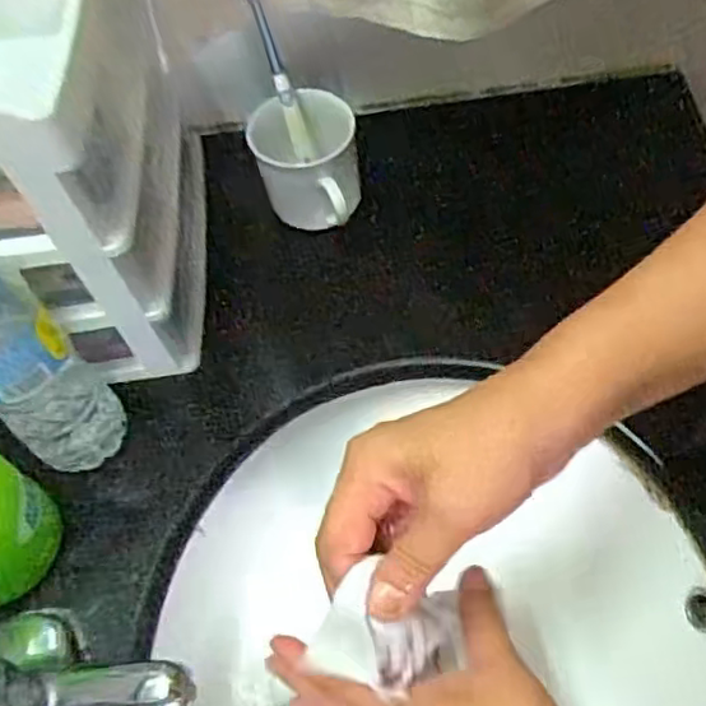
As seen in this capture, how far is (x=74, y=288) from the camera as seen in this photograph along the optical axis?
21.02 inches

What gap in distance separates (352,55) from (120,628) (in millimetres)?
470

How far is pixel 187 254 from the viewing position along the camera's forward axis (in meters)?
0.65

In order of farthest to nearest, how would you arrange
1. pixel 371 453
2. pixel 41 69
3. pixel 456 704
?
1. pixel 41 69
2. pixel 456 704
3. pixel 371 453

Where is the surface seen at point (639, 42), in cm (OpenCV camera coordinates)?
(24.5, -26.2, 67.7)

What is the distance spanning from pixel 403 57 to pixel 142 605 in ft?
1.55

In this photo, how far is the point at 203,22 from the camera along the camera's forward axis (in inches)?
23.64

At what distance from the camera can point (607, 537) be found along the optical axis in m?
0.59

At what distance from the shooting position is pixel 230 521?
66.0 centimetres

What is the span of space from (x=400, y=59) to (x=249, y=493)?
38.3cm

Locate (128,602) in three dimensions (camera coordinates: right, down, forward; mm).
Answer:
(-142, 160, 508)

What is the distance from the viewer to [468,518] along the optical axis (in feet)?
0.99

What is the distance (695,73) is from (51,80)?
1.723 feet

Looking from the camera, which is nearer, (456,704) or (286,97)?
(456,704)

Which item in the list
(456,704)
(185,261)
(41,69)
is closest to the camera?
(456,704)

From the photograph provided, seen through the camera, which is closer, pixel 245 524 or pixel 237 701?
pixel 237 701

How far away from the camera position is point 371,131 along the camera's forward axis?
719 mm

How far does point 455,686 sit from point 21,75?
1.396 feet

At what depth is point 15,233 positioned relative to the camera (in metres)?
0.47

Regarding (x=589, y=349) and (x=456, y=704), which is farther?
(x=456, y=704)

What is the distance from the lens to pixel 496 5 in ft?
1.64

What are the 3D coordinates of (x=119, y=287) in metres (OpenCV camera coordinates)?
(-0.141, -0.038, 0.502)

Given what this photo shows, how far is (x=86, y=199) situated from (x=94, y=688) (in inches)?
10.26
